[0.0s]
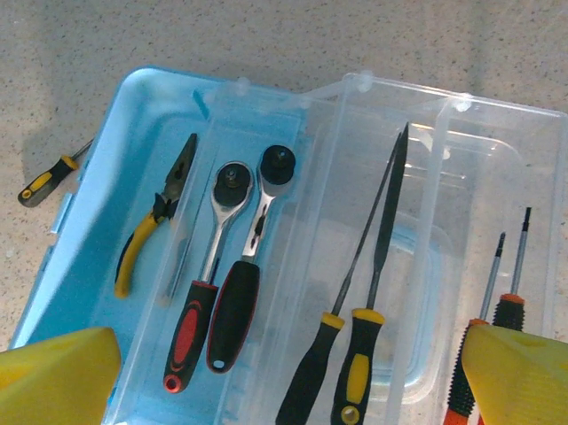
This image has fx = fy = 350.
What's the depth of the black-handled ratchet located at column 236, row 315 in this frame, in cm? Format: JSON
{"estimate_cm": 20.9}

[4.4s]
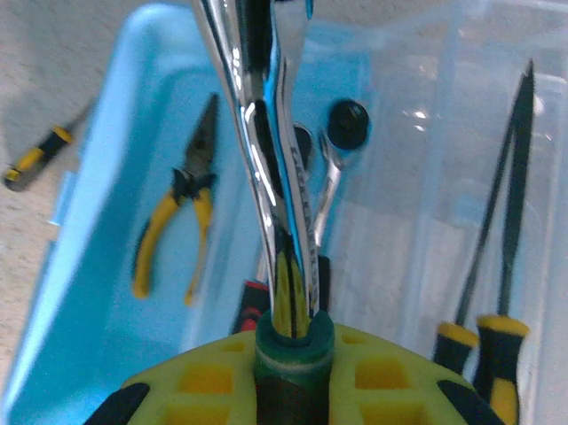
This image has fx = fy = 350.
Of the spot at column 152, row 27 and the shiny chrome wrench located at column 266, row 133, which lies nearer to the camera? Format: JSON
{"estimate": "shiny chrome wrench located at column 266, row 133"}

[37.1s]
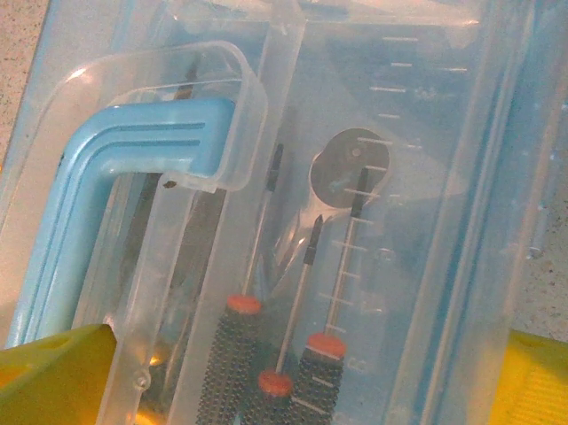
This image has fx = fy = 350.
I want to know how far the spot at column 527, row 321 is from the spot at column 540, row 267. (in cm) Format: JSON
{"estimate_cm": 2.6}

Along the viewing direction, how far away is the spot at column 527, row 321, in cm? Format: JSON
{"estimate_cm": 15.7}

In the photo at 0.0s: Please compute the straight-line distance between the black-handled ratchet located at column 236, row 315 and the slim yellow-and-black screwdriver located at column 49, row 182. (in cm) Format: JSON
{"estimate_cm": 24.7}

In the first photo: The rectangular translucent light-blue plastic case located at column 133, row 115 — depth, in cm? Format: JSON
{"estimate_cm": 29.7}

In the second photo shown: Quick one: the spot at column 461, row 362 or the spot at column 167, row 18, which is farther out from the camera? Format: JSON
{"estimate": "spot at column 167, row 18"}

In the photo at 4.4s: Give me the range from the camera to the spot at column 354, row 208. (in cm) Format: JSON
{"estimate_cm": 25.9}

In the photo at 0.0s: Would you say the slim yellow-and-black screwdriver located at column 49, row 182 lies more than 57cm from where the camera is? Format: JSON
{"estimate": false}

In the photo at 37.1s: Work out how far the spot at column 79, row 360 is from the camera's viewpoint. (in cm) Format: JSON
{"estimate_cm": 7.8}

